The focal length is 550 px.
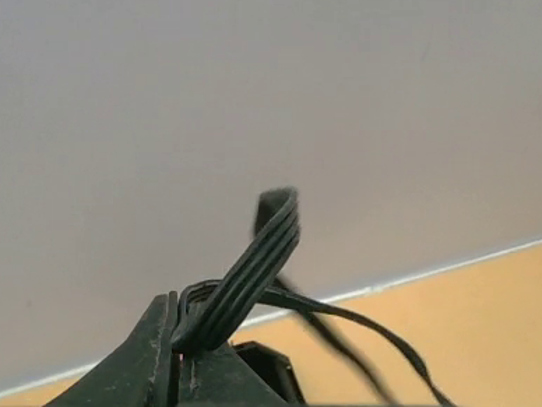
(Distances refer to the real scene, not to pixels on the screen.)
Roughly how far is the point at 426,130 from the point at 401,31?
4.88 inches

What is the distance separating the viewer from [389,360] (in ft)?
2.147

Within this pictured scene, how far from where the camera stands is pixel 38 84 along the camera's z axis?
42.3 cm

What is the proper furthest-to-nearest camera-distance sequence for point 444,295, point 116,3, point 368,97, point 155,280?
point 444,295 → point 155,280 → point 368,97 → point 116,3

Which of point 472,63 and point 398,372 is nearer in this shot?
point 472,63

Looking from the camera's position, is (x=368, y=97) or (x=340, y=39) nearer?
(x=340, y=39)

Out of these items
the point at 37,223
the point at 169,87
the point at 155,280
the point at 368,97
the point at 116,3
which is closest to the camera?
the point at 116,3

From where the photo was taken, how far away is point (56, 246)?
20.75 inches

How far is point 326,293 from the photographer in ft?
2.355

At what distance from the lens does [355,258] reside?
2.273 feet

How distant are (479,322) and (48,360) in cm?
53.2

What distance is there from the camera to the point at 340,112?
543 millimetres

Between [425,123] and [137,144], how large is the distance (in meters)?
0.296

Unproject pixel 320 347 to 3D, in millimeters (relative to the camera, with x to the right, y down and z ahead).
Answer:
(60, 176, 667)

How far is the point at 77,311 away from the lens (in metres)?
0.591

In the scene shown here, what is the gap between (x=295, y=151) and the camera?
1.819ft

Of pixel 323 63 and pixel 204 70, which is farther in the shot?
pixel 323 63

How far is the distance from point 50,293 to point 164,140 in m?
0.217

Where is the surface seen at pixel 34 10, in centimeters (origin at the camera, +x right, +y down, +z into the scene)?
(-17.1, -14.0, 38.9)

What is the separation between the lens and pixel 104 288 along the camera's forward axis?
58.3 centimetres

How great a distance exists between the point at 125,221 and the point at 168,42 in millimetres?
186

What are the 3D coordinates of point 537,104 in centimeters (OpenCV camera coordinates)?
(28.0, -10.3, 62.4)

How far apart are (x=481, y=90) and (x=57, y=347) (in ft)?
1.783
